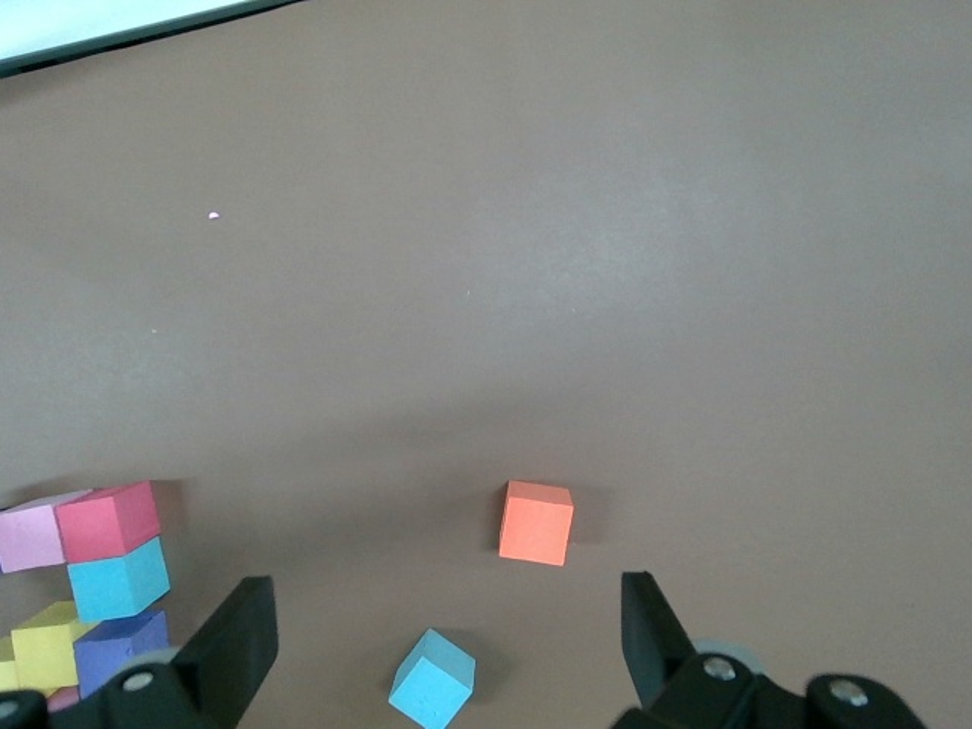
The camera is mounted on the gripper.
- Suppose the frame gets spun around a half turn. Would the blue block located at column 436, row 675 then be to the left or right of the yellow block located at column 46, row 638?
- left
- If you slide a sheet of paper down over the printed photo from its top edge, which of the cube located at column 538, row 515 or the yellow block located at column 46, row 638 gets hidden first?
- the cube
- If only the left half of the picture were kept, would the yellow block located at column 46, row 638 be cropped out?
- no
